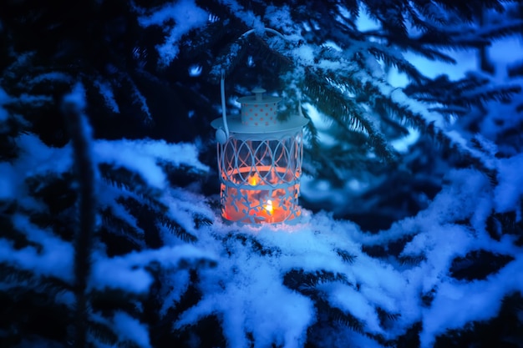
How far does the lantern handle @ (224, 113) lie from the point of view of this shot?
666 mm

What's the distance from my viewpoint to the white metal lantern @ (260, 161)?
744 mm

Report the depth value at the lantern lid @ (256, 129).
669 mm

Is the perforated lantern top more distant from the camera than 1000 mm?
No

How far does point (474, 184) lie from the point of view of this shot?
671 mm

What's nearer the camera in this picture, point (190, 125) or point (254, 289)?
Point (254, 289)

Distance, point (190, 125) to the white metal lantern @ (260, 161)?
89 mm

